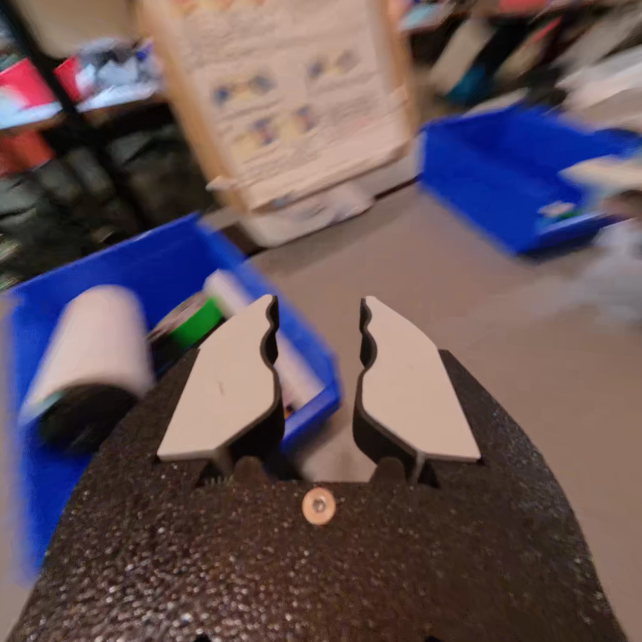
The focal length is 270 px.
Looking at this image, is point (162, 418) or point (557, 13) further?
point (557, 13)

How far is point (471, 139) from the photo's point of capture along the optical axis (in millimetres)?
533

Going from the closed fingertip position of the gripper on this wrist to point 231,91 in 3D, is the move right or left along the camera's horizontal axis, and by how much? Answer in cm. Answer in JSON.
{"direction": "left", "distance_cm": 10.2}

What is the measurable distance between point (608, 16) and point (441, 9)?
5.951 feet

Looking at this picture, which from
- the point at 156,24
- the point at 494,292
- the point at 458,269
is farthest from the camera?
the point at 458,269

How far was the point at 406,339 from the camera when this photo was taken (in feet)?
0.316

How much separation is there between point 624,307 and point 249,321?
18.38 inches

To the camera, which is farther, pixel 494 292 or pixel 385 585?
pixel 494 292

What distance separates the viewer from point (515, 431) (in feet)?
0.216

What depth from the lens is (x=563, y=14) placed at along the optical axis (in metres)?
2.241

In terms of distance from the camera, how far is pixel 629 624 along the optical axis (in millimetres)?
182

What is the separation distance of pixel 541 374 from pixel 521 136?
0.494 metres

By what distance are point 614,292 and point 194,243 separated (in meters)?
0.556

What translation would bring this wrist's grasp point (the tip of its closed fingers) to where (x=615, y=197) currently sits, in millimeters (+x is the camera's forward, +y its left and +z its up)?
(138, -308, 118)

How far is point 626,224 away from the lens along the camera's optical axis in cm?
43.1

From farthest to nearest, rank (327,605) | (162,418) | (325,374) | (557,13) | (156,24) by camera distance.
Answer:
(557,13) > (156,24) > (325,374) > (162,418) > (327,605)

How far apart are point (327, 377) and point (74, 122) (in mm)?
687

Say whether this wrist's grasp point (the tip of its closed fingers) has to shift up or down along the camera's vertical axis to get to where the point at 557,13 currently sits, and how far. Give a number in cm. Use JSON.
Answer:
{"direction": "up", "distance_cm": 253.6}

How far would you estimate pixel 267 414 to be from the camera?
0.070m

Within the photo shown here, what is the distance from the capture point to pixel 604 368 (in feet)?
0.950

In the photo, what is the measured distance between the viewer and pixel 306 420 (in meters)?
0.230

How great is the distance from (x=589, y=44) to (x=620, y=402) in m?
4.525

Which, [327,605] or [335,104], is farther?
[335,104]

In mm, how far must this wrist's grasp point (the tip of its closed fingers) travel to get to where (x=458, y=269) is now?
334

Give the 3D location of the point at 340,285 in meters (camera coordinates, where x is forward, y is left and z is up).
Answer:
(0.394, -0.028, 0.052)

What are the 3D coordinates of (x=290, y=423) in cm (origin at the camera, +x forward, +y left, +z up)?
(22.8, 2.6, -8.7)

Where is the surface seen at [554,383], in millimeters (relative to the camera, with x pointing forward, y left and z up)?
(284, -246, -65)
